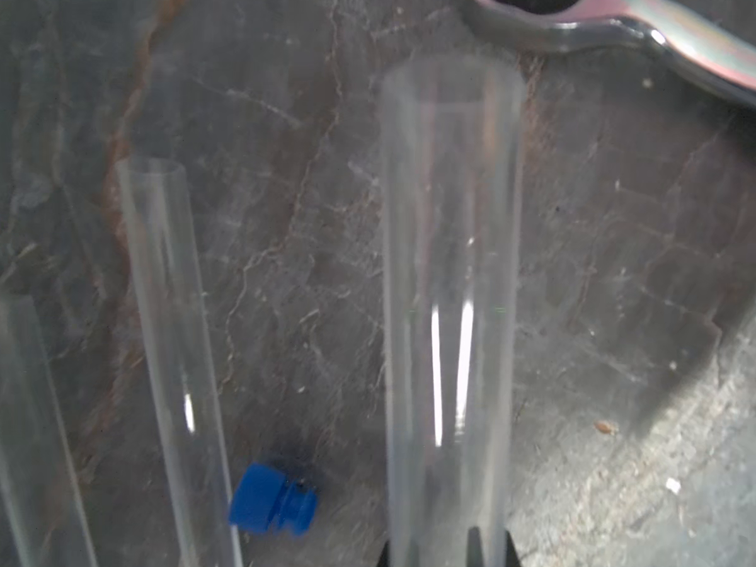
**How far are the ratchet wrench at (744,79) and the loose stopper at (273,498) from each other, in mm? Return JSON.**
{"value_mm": 156}

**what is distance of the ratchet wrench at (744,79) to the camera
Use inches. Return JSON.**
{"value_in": 4.1}

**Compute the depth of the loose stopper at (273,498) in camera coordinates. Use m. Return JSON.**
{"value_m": 0.112}

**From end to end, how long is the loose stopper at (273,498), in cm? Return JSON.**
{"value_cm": 2.2}

